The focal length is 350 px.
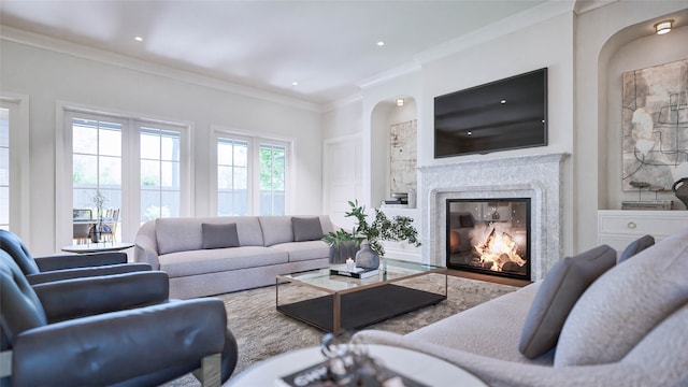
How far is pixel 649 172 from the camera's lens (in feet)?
10.8

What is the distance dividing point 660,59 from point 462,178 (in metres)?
2.14

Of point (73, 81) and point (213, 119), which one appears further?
point (213, 119)

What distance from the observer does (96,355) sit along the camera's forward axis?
1046 millimetres

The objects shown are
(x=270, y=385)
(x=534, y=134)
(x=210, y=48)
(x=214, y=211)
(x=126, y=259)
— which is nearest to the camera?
(x=270, y=385)

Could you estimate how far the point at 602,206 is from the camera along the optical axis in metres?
3.44

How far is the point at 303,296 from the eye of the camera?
339cm

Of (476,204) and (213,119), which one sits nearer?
(476,204)

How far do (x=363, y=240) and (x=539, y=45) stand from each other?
283 centimetres

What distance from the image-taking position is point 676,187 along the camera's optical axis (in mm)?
3100

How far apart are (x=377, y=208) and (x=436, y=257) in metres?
1.47

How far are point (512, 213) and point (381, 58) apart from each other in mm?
2662

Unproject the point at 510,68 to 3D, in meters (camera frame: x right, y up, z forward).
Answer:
(1.89, 1.42, 3.93)

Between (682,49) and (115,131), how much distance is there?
6419mm

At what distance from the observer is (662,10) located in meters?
3.03

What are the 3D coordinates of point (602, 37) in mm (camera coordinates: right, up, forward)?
(2494, 1509, 3336)

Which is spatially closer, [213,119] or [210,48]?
[210,48]

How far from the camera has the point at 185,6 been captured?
11.3ft

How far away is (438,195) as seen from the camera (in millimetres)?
4609

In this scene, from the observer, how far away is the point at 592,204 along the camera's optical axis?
336 centimetres

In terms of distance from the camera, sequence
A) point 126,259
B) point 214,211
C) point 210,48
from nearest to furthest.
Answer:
point 126,259 < point 210,48 < point 214,211

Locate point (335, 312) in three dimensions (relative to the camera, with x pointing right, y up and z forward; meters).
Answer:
(-0.05, -0.79, 2.29)

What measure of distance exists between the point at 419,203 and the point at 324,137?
2.82 meters
